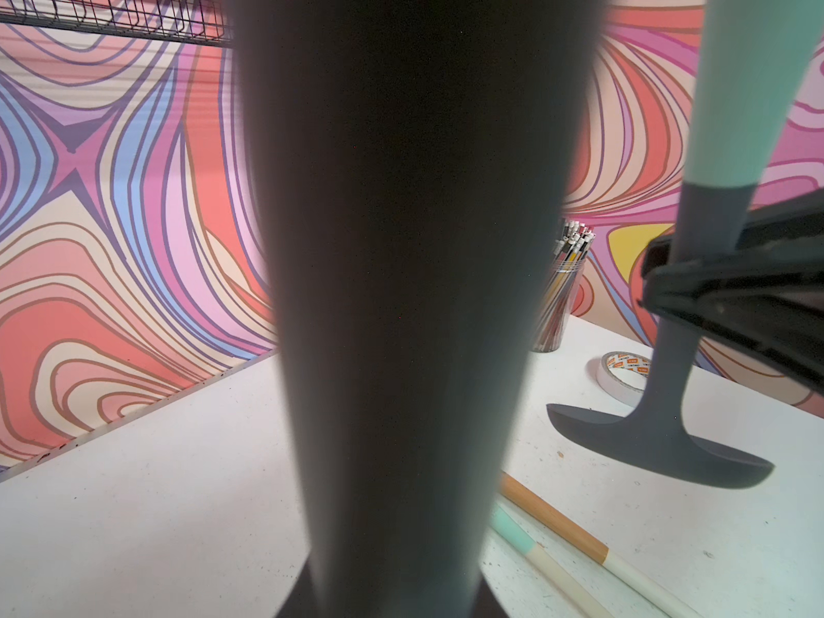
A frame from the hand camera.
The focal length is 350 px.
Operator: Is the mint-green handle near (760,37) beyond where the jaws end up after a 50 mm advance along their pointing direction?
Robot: no
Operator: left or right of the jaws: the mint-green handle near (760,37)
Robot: right
